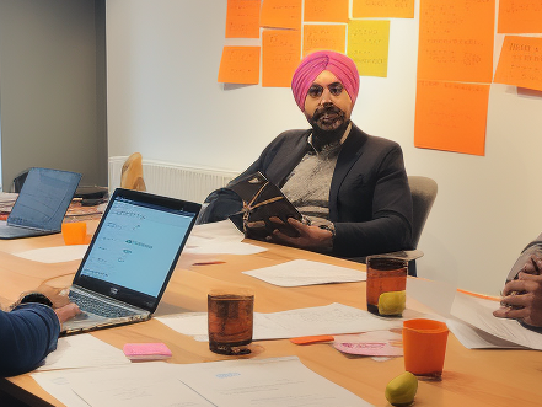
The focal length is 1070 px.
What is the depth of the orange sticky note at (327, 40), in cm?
440.2
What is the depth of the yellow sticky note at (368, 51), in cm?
419.9
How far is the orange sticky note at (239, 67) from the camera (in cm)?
484.4
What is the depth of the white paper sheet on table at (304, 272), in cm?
268.9
